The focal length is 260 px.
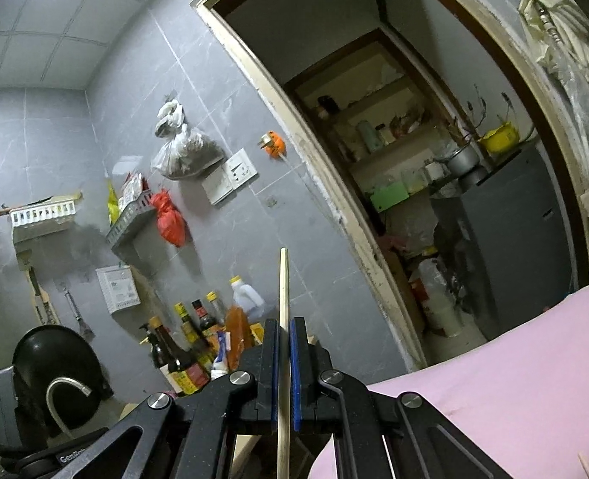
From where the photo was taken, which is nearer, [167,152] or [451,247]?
[167,152]

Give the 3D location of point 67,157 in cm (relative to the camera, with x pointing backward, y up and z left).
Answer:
(-75.9, 37.6, 95.0)

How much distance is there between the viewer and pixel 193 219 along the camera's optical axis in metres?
0.776

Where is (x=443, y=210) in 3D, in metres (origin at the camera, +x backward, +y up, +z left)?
(-1.099, 0.148, -0.706)

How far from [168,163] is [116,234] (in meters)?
0.362

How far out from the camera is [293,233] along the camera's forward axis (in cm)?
67.4

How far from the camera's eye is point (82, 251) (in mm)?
702

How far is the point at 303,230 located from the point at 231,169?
0.260 metres

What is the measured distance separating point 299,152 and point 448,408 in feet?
1.998

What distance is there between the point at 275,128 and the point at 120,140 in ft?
2.309

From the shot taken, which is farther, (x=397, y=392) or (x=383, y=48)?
(x=383, y=48)

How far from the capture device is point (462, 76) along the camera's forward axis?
3.237 ft

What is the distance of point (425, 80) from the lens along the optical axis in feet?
4.637

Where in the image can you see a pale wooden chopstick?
(283, 277)

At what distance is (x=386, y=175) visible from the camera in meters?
1.788

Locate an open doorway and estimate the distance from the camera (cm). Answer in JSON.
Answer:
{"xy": [427, 184], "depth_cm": 160.2}

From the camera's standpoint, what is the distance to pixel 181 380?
24.35 inches

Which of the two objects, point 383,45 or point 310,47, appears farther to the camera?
point 310,47

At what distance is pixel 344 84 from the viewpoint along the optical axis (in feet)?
5.774

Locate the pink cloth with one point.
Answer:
(512, 375)
